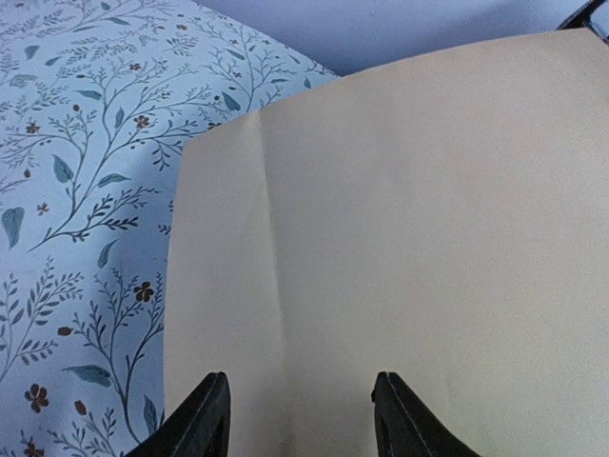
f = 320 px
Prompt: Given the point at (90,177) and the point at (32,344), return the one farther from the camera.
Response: the point at (90,177)

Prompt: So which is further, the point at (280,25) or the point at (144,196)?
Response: the point at (280,25)

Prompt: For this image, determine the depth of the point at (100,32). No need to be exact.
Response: 12 in

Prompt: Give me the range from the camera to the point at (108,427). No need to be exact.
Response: 6 in

